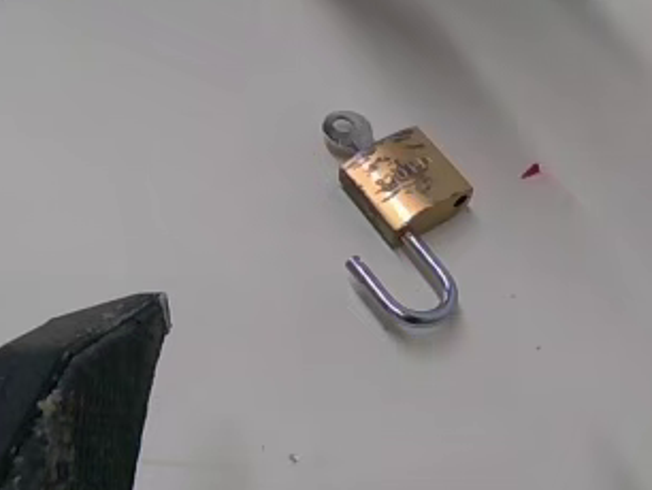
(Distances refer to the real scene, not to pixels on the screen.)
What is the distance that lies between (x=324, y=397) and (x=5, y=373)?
95 mm

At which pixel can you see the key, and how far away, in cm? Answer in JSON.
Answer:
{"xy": [346, 128], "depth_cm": 20.5}

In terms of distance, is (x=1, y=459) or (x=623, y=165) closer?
(x=1, y=459)

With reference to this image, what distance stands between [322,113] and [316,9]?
40 mm

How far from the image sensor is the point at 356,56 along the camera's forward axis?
0.221 meters

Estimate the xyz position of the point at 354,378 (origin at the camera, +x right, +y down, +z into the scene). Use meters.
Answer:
(0.006, 0.026, 0.168)

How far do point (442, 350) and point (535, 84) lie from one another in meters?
0.086

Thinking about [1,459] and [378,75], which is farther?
[378,75]

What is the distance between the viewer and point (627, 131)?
0.213m

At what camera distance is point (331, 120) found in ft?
0.676

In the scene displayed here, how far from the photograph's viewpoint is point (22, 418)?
2.73 inches

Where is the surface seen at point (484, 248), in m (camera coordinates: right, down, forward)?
(0.036, 0.001, 0.189)

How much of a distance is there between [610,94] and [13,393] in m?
0.187

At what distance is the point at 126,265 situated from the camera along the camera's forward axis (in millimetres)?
178

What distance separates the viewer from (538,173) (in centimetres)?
20.3

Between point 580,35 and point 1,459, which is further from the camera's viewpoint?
point 580,35

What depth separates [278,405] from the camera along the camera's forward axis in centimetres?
16.3

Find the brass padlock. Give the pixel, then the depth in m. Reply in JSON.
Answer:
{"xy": [403, 180], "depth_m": 0.194}

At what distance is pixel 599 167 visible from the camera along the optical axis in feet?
0.671
